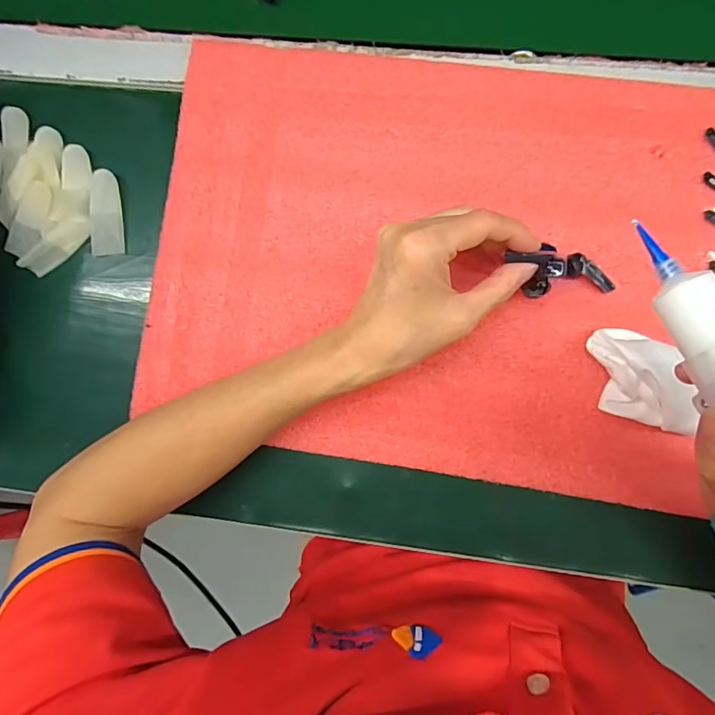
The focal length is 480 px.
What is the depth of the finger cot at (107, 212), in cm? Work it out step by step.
Opposite edges: (103, 168), (108, 256)
Actual span ≈ 6.1 cm
Apparent span = √((108 − 103)² + (256 − 168)²) = 88 px
Depth = focal length × actual span / apparent span = 480 × 6.1 / 88 = 33.3 cm
